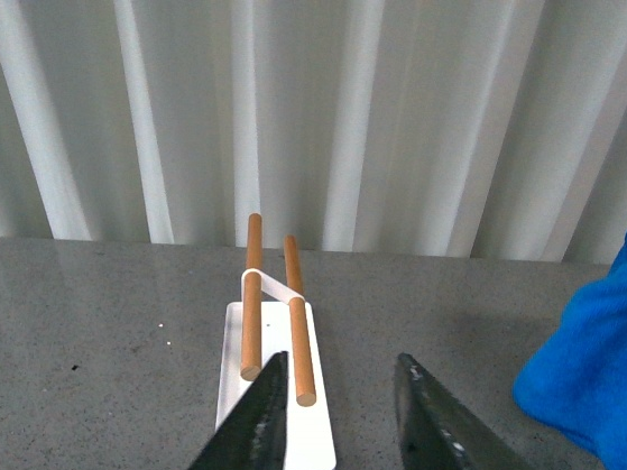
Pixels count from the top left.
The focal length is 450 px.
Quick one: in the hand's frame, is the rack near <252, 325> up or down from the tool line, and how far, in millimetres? Down 132 millimetres.
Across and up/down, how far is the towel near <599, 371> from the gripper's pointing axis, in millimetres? Right 203 millimetres, then down 143 millimetres.
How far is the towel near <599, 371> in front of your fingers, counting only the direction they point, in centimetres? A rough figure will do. 16 centimetres.
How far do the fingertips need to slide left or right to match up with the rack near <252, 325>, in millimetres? Left 41 millimetres.
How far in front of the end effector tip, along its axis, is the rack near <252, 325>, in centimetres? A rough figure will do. 20 centimetres.
